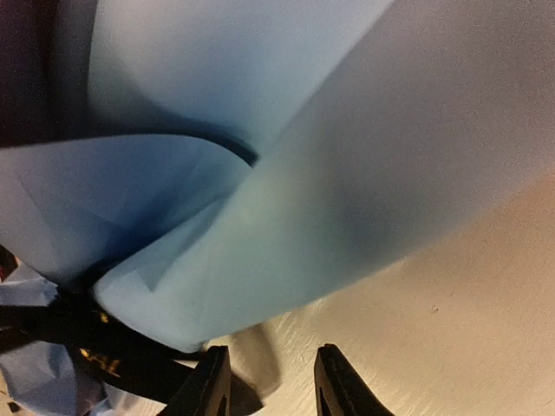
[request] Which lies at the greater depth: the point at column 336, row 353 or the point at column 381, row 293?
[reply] The point at column 381, row 293.
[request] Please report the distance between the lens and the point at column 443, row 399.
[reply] ~9.3 cm.
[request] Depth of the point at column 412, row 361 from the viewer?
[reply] ~10.1 cm.
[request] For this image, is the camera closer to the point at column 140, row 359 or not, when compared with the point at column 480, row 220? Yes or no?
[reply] No.
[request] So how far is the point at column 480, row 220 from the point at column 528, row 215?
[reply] ~2.0 cm.
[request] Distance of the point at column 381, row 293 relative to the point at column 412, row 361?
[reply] ~3.3 cm.
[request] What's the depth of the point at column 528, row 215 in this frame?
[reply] ~8.2 cm.
